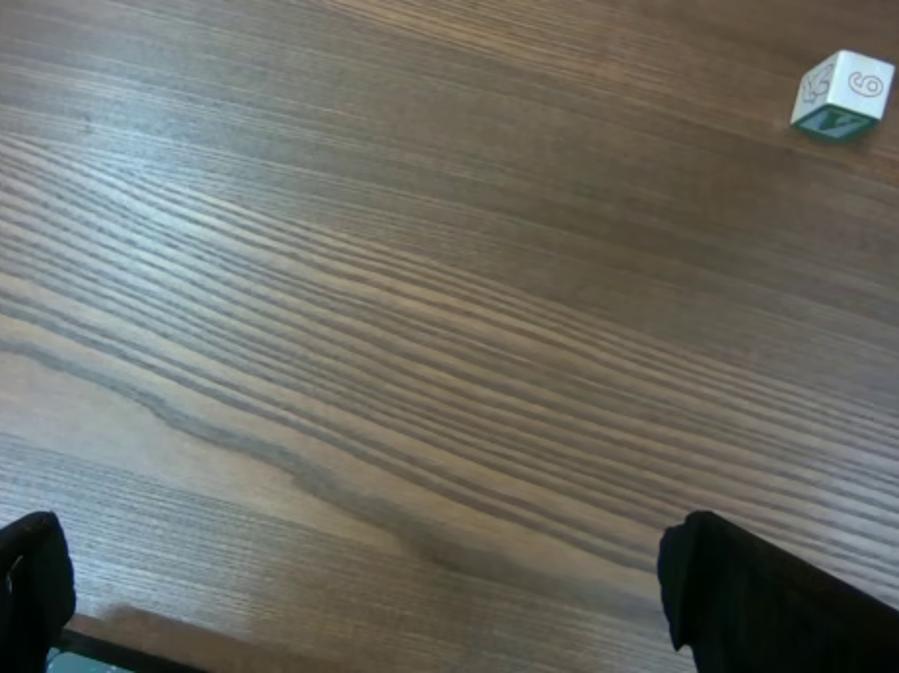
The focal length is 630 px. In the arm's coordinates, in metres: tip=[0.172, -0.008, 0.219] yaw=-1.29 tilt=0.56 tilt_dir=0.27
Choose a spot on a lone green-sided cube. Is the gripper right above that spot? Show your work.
Lone green-sided cube: pixel (843, 92)
Going straight down, the gripper lands at: (367, 437)
Gap right in the picture ≈ 0.237 m
Gap up in the picture ≈ 0.176 m
Picture right, in the arm's axes = (cos(yaw), sin(yaw)) = (cos(-1.29), sin(-1.29)) = (0.277, -0.961)
Picture up, in the arm's axes = (-sin(yaw), cos(yaw)) = (0.961, 0.277)
Move = gap right × picture right + gap up × picture up = 0.237 × (0.277, -0.961) + 0.176 × (0.961, 0.277) = (0.235, -0.179) m
Target = tip + move = (0.172, -0.008) + (0.235, -0.179) = (0.407, -0.187) m
Length of the move = √(0.235² + (-0.179)²) = 0.295 m
Lined up (within 0.02 m)? 0.295 ≥ 0.02, so no
